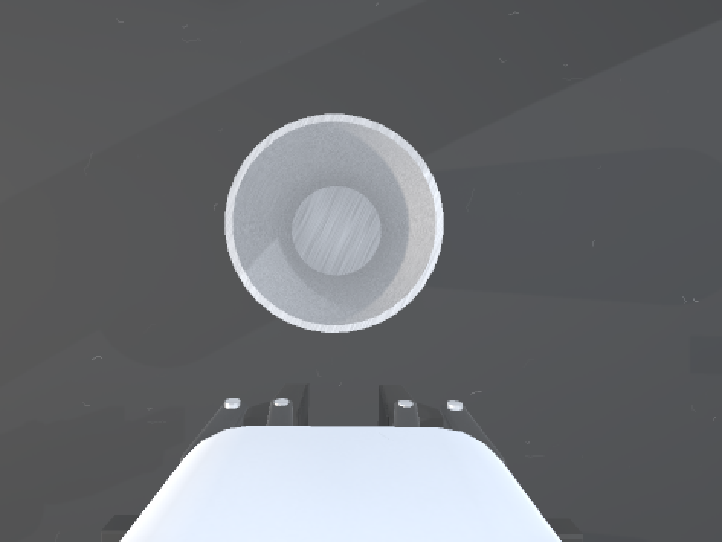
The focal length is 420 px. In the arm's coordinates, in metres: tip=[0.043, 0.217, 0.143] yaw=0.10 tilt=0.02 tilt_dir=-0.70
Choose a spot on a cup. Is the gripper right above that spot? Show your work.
Cup: at (333, 223)
Where the gripper would land: (342, 342)
Gap right in the image ~ -0.007 m
Gap up in the image ~ 0.074 m
Image right, in the arm's axes = (cos(yaw), sin(yaw)) = (cos(0.10), sin(0.10)) = (0.995, 0.100)
Image up, in the arm's axes = (-sin(yaw), cos(yaw)) = (-0.100, 0.995)
Move = gap right * image right + gap up * image up = -0.007 * (0.995, 0.100) + 0.074 * (-0.100, 0.995) = (-0.014, 0.073) m
Target = tip + move = (0.043, 0.217) + (-0.014, 0.073) = (0.029, 0.290) m
Distance to move = sqrt((-0.014)**2 + 0.073**2) = 0.074 m
Lined up (within 0.02 m)? 0.074 >= 0.02, so no
